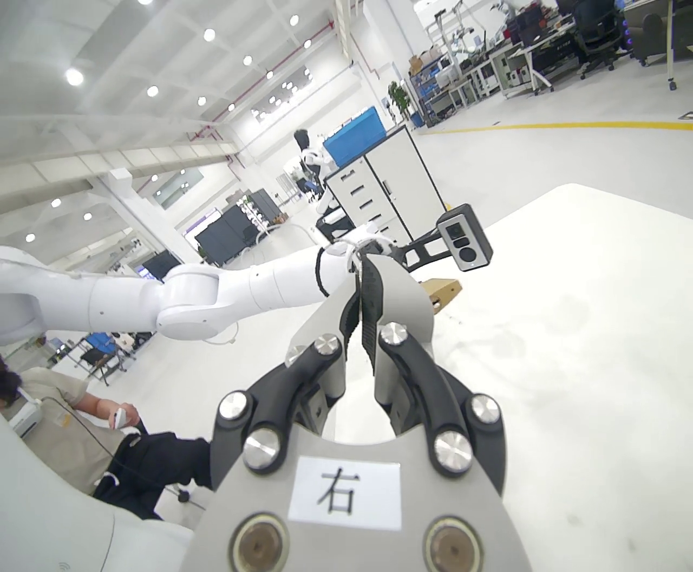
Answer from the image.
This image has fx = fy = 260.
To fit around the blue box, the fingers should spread 0.23 metres.
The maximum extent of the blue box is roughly 0.45 metres.
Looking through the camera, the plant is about 5.69 metres away.
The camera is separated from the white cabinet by 2.00 metres.
